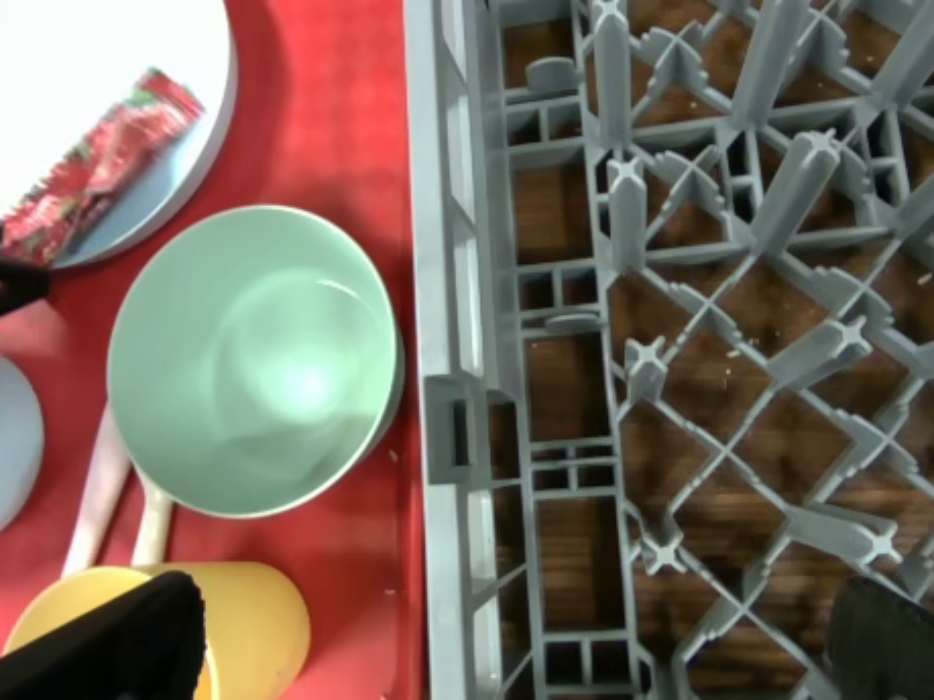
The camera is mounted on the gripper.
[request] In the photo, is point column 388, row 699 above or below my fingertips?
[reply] Below
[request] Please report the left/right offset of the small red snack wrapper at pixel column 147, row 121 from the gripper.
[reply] 17.5 cm left
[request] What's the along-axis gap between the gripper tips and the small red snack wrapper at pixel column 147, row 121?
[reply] 25.5 cm
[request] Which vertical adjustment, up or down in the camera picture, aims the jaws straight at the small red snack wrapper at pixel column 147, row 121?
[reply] Up
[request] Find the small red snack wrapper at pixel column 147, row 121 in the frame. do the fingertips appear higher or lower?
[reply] Lower
